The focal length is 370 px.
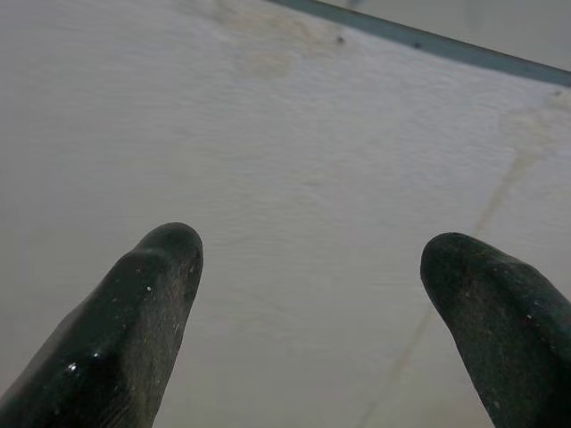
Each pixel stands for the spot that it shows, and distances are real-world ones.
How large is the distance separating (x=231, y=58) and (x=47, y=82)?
0.130 meters

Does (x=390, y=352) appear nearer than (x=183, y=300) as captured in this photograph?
No

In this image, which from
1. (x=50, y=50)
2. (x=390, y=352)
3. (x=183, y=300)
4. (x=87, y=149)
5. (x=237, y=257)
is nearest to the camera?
(x=183, y=300)

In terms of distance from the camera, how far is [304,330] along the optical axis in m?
0.402

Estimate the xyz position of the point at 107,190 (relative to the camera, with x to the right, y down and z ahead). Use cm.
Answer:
(-15.0, -1.9, 30.0)

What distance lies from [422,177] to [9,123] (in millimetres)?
322

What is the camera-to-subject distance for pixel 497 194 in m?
0.315

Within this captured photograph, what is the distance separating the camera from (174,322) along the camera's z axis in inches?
3.24

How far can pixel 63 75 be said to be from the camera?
250 mm

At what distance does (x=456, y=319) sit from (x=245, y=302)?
0.307 m

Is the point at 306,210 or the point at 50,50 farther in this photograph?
the point at 306,210

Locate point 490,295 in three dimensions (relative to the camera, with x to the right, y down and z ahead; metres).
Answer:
(0.042, 0.017, 0.075)

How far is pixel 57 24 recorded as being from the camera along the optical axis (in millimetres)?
233

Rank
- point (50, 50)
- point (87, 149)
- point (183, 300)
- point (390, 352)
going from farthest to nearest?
point (390, 352), point (87, 149), point (50, 50), point (183, 300)

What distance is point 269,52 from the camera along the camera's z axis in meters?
0.245

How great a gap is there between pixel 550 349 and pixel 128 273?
0.076m

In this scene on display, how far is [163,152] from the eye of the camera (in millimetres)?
283

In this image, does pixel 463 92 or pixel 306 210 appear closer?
pixel 463 92

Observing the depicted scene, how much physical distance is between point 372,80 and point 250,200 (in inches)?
5.28

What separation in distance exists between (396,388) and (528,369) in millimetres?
463

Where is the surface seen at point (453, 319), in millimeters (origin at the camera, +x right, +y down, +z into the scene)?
(41, 26, 89)

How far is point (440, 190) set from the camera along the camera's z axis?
12.22 inches

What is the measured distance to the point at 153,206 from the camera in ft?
1.014
